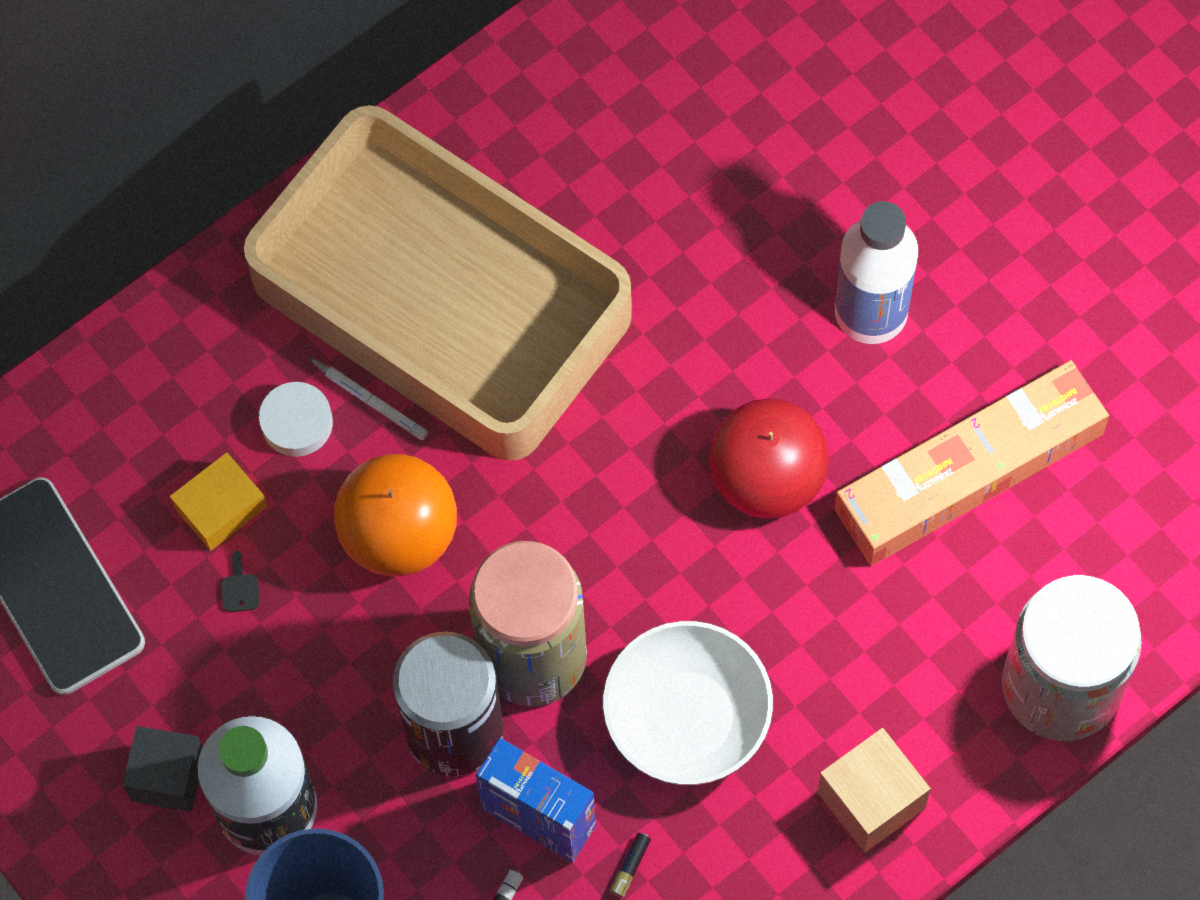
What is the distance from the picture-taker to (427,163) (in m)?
2.498

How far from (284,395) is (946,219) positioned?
485 millimetres

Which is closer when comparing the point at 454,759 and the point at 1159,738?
the point at 454,759

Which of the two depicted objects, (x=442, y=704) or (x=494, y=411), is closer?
(x=442, y=704)

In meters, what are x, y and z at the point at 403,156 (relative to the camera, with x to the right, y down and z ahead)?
(-0.140, -0.209, 2.518)

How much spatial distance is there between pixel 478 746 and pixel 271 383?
323 mm

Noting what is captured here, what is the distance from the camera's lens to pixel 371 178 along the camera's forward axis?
8.274 feet

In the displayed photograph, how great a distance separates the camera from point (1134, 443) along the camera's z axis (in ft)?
8.018

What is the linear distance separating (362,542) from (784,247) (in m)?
0.381

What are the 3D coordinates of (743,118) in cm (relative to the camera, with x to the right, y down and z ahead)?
(10.3, -23.8, 253.6)

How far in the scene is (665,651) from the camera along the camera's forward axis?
238.2 centimetres

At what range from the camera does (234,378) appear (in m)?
2.474

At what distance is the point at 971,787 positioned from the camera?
7.745 ft

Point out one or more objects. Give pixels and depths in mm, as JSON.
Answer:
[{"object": "key", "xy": [240, 588], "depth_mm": 2416}, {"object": "cap", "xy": [296, 419], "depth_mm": 2445}]

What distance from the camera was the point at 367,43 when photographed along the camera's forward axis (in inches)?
104.41

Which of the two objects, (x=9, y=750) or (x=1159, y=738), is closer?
(x=9, y=750)

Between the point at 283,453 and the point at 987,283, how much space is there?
50.9 centimetres

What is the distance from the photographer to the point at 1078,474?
243.7 centimetres
